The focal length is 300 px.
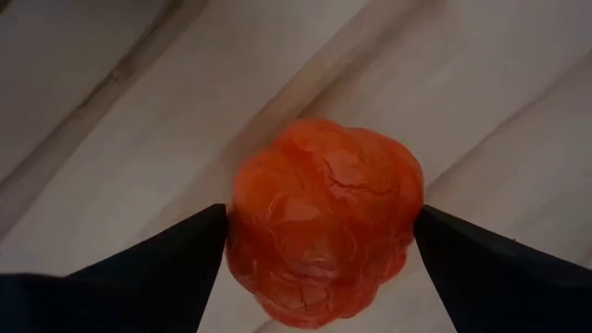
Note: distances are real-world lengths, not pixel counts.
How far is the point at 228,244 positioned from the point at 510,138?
0.504ft

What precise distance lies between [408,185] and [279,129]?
0.063 m

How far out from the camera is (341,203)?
0.289 ft

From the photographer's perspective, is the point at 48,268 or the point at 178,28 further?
the point at 48,268

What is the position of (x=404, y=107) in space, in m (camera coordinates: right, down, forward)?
(0.051, -0.029, 0.143)

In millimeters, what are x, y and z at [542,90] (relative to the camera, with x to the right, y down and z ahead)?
(124, -40, 150)

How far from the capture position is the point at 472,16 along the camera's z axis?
13.1 centimetres

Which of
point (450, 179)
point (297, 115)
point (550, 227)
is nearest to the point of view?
point (297, 115)

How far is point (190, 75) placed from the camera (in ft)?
0.403

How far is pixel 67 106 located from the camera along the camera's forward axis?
4.73 inches

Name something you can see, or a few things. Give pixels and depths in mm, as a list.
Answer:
- pumpkin (324, 232): 86 mm

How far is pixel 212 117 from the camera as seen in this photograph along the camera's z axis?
0.429ft

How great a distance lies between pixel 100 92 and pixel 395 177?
11.9 centimetres

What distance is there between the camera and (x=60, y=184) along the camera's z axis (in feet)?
0.431

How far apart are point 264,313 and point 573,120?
204 mm

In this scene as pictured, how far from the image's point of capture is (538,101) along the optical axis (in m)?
0.152

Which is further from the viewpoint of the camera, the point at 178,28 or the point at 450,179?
the point at 450,179

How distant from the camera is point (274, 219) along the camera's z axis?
8.9cm
